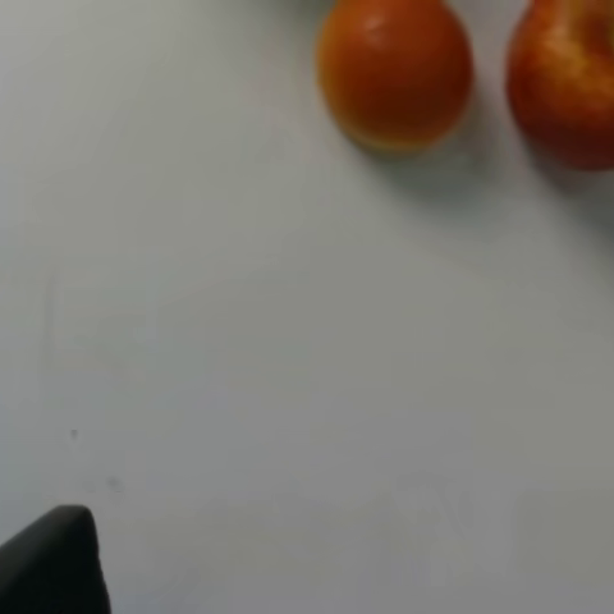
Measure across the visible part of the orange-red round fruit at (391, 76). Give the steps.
Actual size: about 6.1 cm
Opposite edges: (317, 76), (473, 76)
Apparent size = 473 - 317 = 156 px
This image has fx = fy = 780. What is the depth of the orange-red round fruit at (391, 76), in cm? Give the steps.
Distance = focal length * actual size / apparent size = 780 * 6.1 / 156 = 30.5 cm
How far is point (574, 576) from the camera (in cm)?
36.7
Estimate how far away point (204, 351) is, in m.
0.337
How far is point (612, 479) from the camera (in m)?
0.369
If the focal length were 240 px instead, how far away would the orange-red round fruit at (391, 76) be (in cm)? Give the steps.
Distance = focal length * actual size / apparent size = 240 * 6.1 / 156 = 9.4 cm
